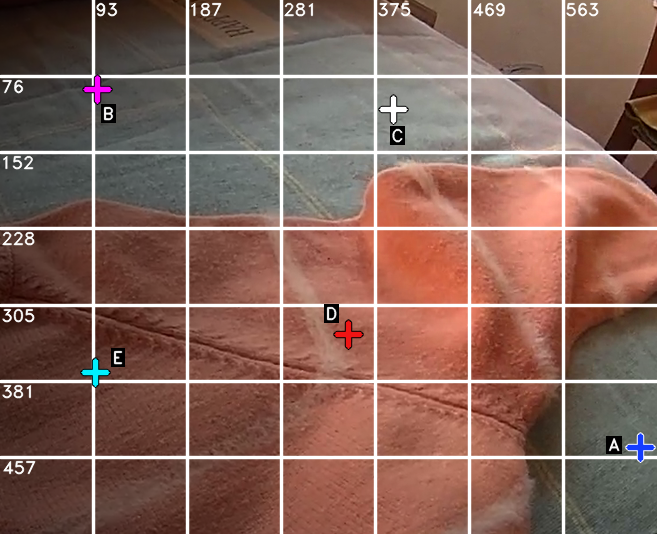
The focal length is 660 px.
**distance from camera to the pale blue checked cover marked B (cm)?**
41.8 centimeters

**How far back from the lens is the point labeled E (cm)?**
24.6 centimeters

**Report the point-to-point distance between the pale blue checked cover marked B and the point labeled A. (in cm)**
39.3 centimeters

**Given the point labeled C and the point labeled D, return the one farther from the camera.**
the point labeled C

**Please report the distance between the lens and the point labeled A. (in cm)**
29.9 centimeters

